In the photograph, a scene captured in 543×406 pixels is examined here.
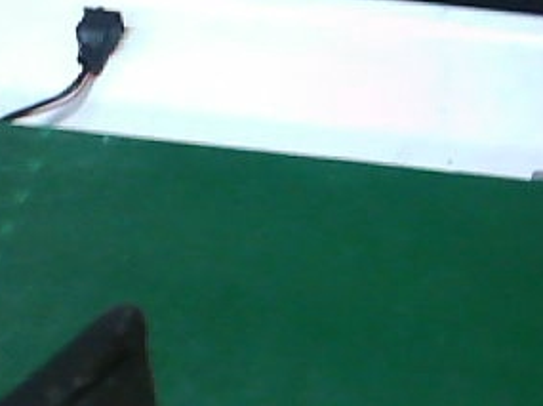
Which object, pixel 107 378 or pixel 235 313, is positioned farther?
pixel 235 313

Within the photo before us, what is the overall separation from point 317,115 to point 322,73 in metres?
0.031

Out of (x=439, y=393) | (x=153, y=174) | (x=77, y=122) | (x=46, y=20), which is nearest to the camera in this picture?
(x=439, y=393)

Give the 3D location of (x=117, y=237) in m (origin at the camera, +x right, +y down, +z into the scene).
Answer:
(-0.058, 0.012, 0.372)

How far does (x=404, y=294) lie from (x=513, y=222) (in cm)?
5.4

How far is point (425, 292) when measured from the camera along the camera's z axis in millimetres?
349

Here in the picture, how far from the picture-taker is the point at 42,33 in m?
0.538

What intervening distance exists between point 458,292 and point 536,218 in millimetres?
46

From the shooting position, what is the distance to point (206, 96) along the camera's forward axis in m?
0.503

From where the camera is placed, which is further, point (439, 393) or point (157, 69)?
point (157, 69)

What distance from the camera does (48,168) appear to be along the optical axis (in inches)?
15.44

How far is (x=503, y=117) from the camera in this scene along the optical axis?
48.2cm

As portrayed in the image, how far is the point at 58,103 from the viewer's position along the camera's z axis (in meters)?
0.503

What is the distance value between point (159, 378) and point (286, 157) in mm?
102

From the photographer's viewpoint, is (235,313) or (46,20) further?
(46,20)

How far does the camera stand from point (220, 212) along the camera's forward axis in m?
0.375

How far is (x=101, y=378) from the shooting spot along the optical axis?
0.099 metres

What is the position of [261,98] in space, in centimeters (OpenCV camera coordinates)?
(-0.5, -5.5, 49.9)

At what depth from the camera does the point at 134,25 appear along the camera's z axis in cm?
53.9

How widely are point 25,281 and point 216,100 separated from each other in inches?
6.67

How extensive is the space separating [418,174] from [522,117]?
130mm

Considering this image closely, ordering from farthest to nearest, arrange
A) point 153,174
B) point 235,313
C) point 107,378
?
point 153,174 > point 235,313 > point 107,378

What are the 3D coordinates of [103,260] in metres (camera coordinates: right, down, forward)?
(-0.062, 0.021, 0.367)
